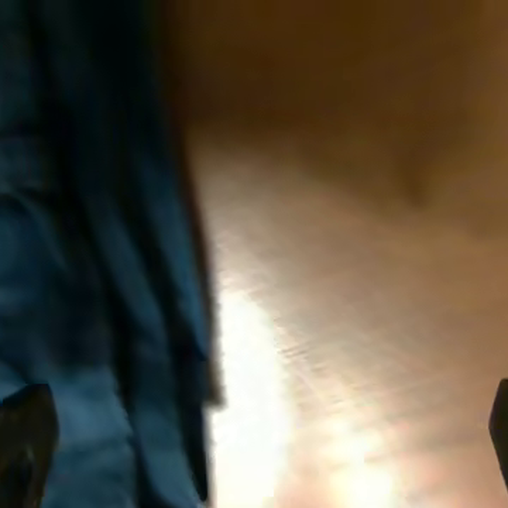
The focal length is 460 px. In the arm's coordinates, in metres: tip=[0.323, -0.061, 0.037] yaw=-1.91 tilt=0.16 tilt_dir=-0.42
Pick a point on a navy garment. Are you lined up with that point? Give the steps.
Navy garment: at (11, 275)
Spot straight below the gripper: (267, 319)
Error right in the picture ≈ -0.065 m
Error up in the picture ≈ 0.023 m
Picture right, in the arm's axes = (cos(yaw), sin(yaw)) = (cos(-1.91), sin(-1.91)) = (-0.333, -0.943)
Picture up, in the arm's axes = (-sin(yaw), cos(yaw)) = (0.943, -0.333)
Move = error right · picture right + error up · picture up = -0.065 · (-0.333, -0.943) + 0.023 · (0.943, -0.333) = (0.043, 0.054) m
New position = tip + move = (0.323, -0.061) + (0.043, 0.054) = (0.366, -0.007) m
Distance to move = √(0.043² + 0.054²) = 0.069 m
Lined up (within 0.02 m)? 0.069 ≥ 0.02, so no
